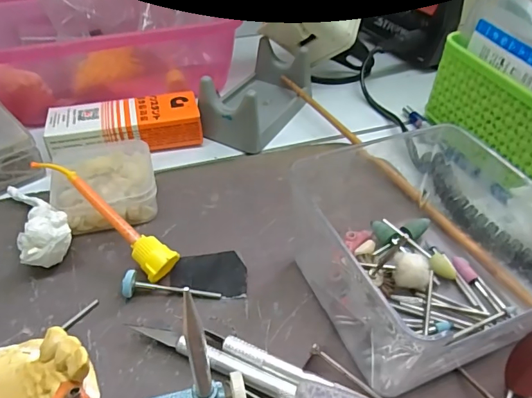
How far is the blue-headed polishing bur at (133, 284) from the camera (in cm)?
20.5
